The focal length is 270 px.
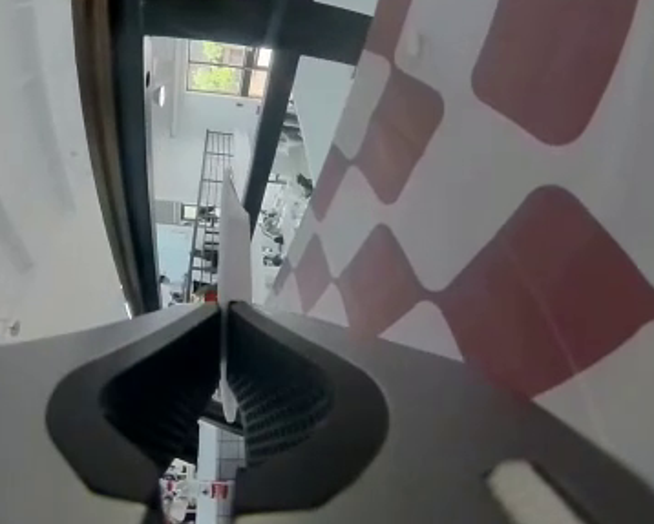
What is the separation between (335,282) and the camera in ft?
0.956

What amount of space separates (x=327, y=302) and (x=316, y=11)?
0.324 m

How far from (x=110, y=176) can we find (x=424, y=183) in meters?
0.402

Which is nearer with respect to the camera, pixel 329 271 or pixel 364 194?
pixel 364 194

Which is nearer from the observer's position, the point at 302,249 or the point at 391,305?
the point at 391,305

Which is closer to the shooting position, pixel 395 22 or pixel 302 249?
pixel 395 22

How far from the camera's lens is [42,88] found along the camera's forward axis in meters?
2.115

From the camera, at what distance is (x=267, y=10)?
220mm

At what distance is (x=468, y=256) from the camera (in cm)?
15.1

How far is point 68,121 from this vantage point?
2990 millimetres

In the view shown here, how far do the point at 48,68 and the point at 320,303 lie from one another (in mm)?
5185

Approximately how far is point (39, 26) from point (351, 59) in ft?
16.099

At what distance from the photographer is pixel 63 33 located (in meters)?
1.953

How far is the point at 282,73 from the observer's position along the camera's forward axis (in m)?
0.287

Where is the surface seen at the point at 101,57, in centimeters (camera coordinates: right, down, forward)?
(-24.1, -21.9, 17.9)

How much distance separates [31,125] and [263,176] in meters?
4.837

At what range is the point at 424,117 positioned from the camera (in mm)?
168

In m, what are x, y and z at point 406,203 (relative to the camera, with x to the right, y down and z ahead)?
(0.055, -0.037, 0.194)

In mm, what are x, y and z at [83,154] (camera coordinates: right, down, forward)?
(-4499, -1797, 3572)

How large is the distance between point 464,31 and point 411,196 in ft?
0.345

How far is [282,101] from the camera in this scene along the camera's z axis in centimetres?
31.7
